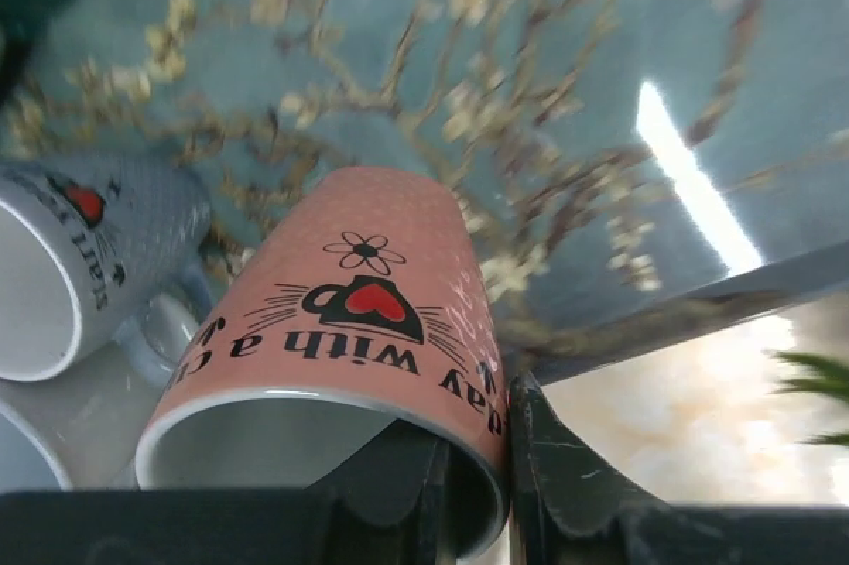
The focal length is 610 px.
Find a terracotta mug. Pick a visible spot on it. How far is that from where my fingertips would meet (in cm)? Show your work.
Where the fingertips would meet: at (481, 386), depth ≈ 14.9 cm
Terracotta mug: at (345, 342), depth ≈ 10.1 cm
Ahead = object depth − fingertip depth = 10.1 − 14.9 = -4.8 cm
Right of the fingertips ≈ -2.2 cm
Down from the fingertips ≈ -1.3 cm
Distance = √(ahead² + right² + down²) = √((-4.8)² + (-2.2)² + (-1.3)²) = 5.4 cm
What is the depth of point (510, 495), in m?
0.105
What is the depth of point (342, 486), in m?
0.078
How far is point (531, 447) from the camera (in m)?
0.095
